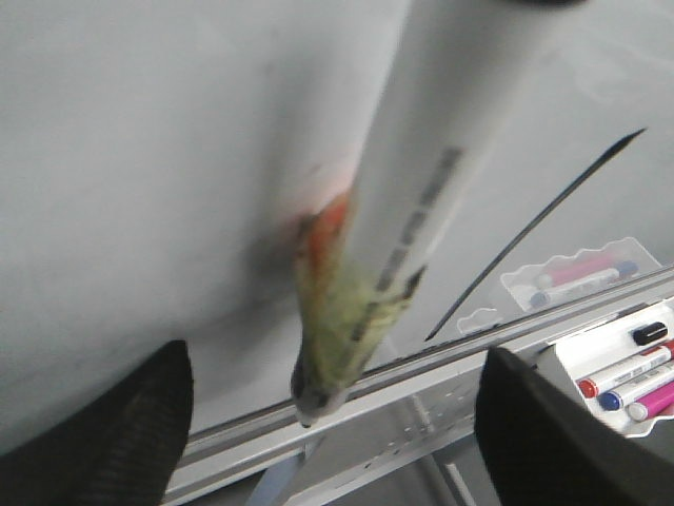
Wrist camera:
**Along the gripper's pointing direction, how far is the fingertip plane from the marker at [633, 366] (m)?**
0.285m

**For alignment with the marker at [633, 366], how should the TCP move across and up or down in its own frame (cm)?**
26.1cm to the right / 19.7cm down

